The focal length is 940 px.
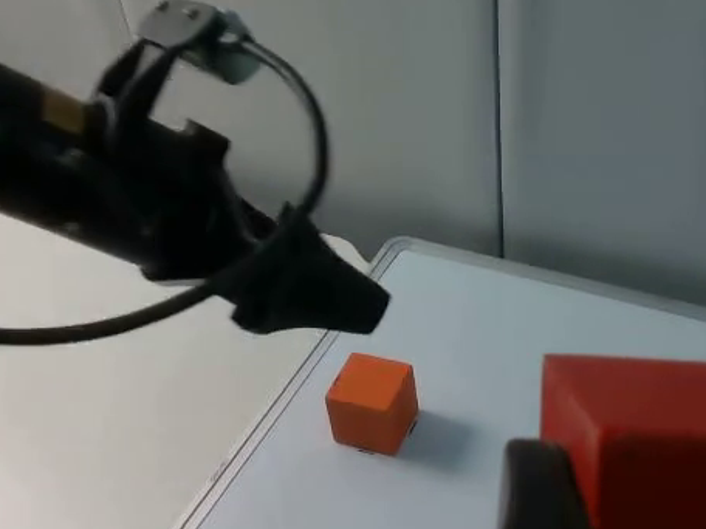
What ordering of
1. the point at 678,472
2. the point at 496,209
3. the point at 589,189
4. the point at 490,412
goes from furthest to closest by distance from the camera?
the point at 496,209
the point at 589,189
the point at 490,412
the point at 678,472

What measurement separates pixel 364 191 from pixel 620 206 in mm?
257

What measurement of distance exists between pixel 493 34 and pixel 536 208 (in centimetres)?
16.8

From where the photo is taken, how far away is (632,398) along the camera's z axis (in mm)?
111

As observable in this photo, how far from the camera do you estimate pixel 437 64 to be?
2.581 ft

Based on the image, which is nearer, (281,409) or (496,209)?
(281,409)

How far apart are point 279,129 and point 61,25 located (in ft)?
0.86

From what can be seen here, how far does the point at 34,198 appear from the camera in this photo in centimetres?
37.8

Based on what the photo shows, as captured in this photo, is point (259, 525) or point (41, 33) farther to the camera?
point (41, 33)

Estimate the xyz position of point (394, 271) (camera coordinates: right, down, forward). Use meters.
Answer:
(0.038, 0.006, 0.865)

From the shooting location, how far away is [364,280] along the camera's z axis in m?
0.43

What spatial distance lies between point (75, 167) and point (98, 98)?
0.128 feet

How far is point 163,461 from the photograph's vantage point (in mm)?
737

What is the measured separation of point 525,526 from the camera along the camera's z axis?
9.3cm

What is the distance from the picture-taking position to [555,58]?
72.7cm

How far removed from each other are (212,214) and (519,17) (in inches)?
15.77

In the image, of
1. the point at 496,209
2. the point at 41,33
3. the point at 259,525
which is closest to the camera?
the point at 259,525

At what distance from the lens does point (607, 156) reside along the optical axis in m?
0.76

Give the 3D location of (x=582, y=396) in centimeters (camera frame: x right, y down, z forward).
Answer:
(2.8, 1.6, 11.2)

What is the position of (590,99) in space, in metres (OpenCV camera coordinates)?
(0.187, -0.130, 0.736)

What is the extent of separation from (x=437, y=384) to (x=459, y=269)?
14.2cm

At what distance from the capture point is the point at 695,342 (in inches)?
29.65
